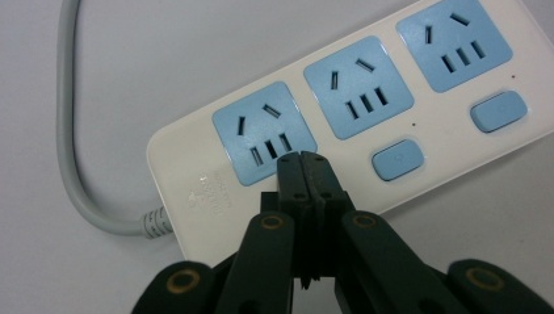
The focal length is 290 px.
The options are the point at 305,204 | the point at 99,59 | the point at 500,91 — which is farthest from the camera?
the point at 99,59

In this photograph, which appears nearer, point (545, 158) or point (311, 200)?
point (311, 200)

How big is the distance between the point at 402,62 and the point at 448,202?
7.0 centimetres

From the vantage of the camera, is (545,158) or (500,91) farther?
(545,158)

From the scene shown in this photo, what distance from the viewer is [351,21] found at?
151mm

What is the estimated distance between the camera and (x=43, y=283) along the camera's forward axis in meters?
0.15

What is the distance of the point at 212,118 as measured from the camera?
0.393ft

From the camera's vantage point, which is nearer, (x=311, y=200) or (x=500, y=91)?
(x=311, y=200)

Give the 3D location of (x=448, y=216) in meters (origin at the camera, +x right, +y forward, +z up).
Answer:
(0.080, 0.133, -0.028)

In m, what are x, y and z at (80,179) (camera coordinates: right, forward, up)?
(-0.106, 0.153, -0.012)

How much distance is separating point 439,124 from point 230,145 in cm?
8.2

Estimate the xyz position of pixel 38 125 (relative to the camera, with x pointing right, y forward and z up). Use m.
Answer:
(-0.135, 0.160, 0.018)

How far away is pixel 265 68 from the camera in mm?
151

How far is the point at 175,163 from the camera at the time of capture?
4.66 inches

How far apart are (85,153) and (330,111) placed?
133 millimetres

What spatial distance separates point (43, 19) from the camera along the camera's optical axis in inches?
6.70

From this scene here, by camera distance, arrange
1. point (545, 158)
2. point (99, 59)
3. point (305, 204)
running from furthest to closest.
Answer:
point (99, 59) → point (545, 158) → point (305, 204)

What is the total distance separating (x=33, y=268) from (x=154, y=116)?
0.10 metres

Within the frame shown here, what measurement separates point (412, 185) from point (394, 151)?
0.048 feet

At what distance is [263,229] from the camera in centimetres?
6.8

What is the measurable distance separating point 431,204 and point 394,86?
61mm

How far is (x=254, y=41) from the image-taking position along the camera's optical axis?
6.08 inches

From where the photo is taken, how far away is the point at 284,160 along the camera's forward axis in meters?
0.10
